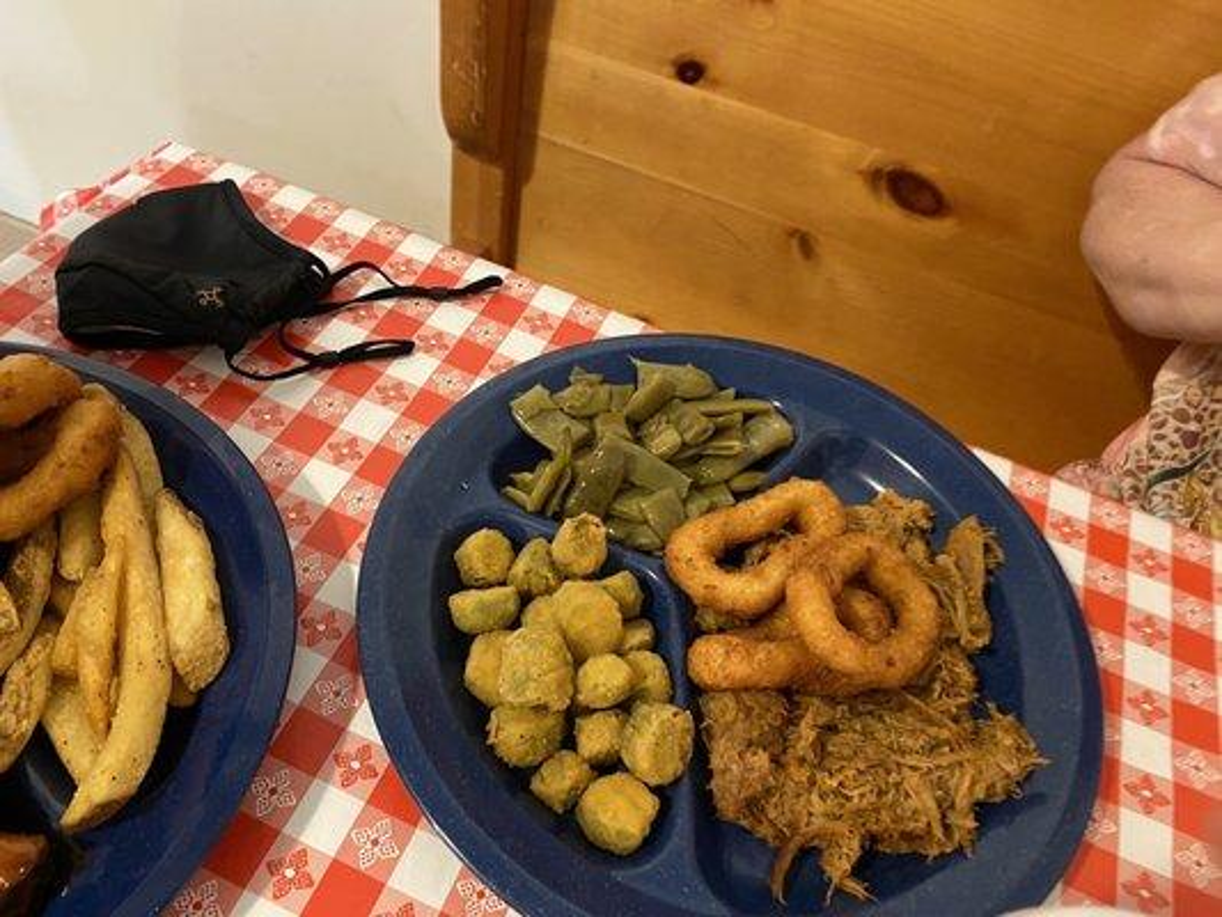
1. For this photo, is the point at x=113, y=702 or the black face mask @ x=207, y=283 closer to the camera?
the point at x=113, y=702
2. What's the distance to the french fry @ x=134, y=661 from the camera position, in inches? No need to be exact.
18 in
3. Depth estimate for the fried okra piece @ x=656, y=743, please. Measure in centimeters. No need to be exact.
49 cm
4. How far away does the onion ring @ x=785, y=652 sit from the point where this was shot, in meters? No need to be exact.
0.51 m
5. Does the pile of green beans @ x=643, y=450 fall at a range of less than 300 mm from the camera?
no
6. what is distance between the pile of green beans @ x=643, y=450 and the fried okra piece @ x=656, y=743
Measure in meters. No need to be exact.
0.13 m
